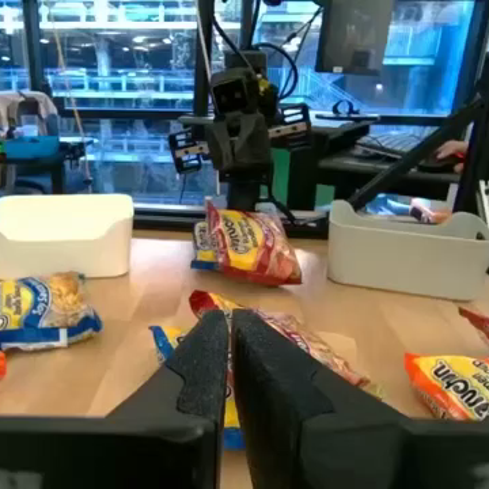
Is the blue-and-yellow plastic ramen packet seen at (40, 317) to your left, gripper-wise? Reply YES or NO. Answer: YES
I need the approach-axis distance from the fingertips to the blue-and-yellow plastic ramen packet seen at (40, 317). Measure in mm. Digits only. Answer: 291
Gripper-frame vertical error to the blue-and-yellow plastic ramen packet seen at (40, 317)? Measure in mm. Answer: 158 down
